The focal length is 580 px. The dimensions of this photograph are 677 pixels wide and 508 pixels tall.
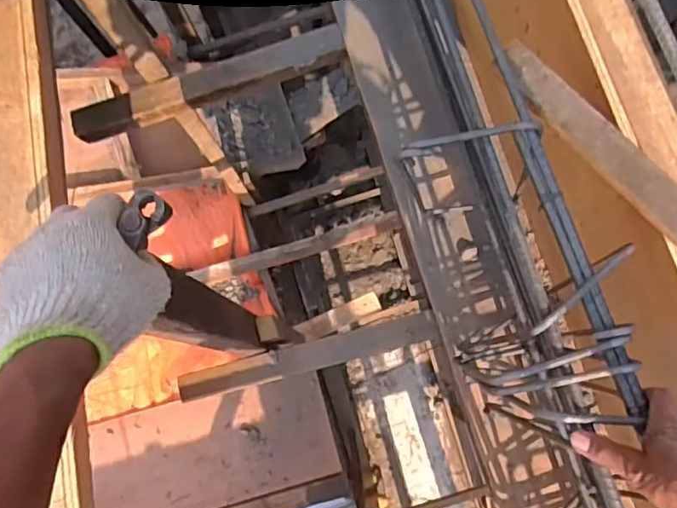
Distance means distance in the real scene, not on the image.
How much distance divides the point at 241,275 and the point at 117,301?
1.74m

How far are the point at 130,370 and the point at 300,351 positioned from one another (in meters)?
1.20

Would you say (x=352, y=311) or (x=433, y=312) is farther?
(x=352, y=311)

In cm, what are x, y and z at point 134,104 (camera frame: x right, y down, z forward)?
(-36.9, -27.0, 106.6)

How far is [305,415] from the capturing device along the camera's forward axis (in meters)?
1.95

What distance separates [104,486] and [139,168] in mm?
1009

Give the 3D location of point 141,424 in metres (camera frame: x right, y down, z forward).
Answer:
(-0.656, 0.570, 1.961)

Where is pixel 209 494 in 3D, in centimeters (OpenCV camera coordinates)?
(-41.7, 78.2, 190.3)

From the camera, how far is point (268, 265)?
6.854ft

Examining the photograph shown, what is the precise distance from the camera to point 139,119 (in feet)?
3.53

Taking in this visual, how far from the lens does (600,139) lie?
602mm

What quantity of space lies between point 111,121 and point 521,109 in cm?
79.0

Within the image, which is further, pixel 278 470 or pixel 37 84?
pixel 278 470

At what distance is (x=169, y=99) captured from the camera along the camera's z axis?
108.3cm

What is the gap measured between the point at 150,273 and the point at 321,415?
63.42 inches

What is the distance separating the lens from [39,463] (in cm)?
29.1

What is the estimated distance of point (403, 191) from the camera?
1.01 metres

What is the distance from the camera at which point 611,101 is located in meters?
0.62

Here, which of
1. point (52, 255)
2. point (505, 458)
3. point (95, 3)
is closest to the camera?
point (52, 255)

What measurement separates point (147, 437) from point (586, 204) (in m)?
1.67

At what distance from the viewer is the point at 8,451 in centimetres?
27.5

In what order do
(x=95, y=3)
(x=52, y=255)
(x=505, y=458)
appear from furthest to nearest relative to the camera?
(x=505, y=458) > (x=95, y=3) > (x=52, y=255)

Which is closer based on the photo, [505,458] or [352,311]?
[505,458]
